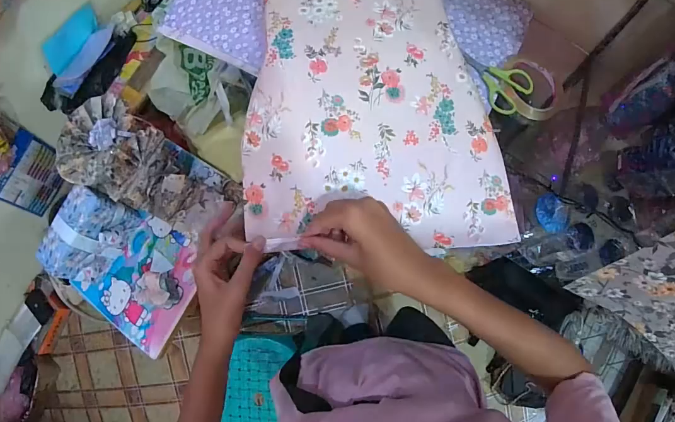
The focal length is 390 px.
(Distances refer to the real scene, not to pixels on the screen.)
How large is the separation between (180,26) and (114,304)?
741mm

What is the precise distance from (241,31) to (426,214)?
0.360 m

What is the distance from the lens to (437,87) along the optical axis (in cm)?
40.2

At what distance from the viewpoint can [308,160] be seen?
404 millimetres

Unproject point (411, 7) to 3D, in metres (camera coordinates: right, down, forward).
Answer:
(0.087, -0.237, 0.400)

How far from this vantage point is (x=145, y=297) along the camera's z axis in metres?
0.840

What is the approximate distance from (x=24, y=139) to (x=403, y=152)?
1269 millimetres

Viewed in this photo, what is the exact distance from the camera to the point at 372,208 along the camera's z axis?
34.7 cm

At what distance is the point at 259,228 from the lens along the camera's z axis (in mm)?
407

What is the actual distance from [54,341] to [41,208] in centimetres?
59.5

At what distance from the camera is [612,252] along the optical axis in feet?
2.080

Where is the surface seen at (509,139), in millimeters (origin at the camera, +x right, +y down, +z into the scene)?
(354, -150, 735)

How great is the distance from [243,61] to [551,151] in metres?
0.546

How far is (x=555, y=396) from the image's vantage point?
1.036 feet

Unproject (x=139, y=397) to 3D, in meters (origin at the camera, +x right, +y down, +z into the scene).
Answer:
(-0.812, 0.763, 1.304)

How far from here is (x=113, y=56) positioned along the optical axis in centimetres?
96.8

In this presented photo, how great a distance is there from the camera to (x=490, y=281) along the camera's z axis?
4.482ft

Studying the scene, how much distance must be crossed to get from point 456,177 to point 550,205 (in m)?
0.355
